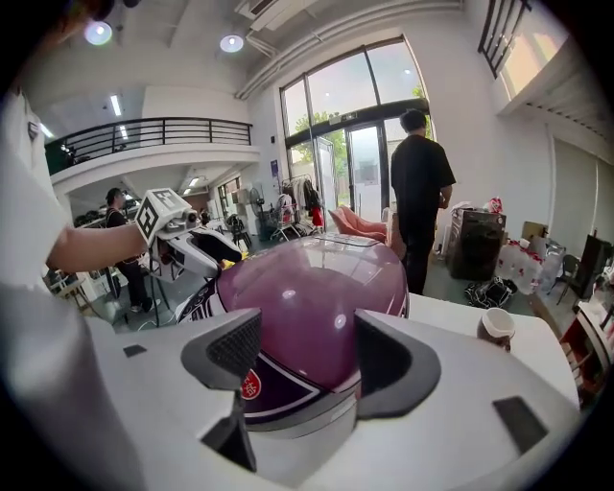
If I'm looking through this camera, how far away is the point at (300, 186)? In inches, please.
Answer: It's about 127.5 inches away.
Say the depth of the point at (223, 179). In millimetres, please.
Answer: Estimated at 5745 millimetres.
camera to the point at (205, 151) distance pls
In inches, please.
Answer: Its depth is about 118.8 inches.
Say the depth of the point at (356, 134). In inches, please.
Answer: 103.3 inches or so.
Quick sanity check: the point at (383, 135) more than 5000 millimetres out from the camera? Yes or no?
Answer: No
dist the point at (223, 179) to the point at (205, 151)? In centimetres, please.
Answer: Just about 296.9 centimetres.
